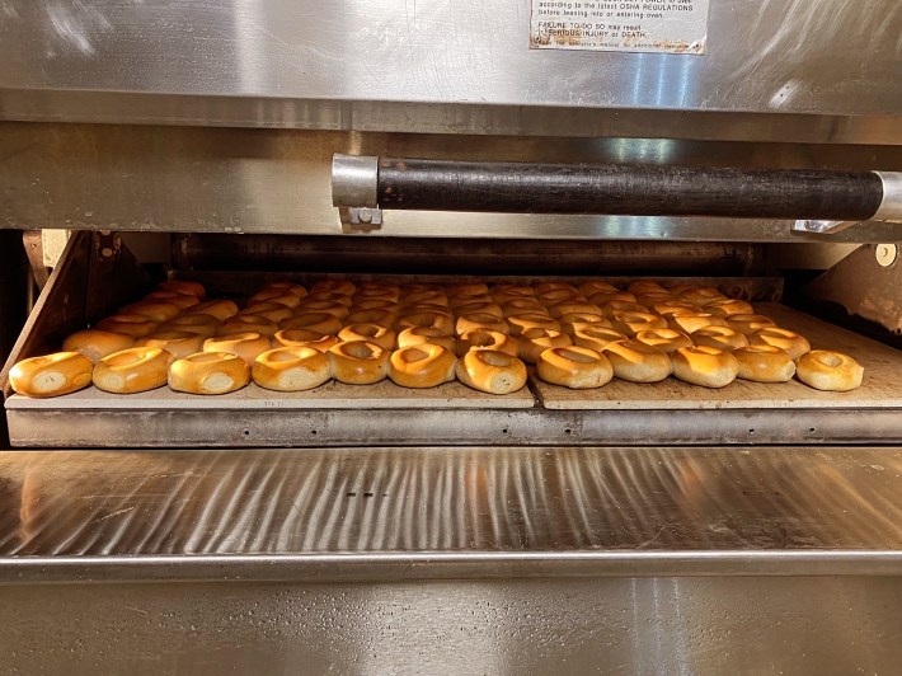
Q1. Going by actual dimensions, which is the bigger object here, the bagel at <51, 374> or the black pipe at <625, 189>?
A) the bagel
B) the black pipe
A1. B)

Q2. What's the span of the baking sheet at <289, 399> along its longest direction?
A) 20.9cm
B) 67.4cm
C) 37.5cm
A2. B)

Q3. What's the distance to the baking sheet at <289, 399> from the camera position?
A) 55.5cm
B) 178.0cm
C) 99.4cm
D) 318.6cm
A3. C)

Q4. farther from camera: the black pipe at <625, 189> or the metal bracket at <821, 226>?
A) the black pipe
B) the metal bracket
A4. B)

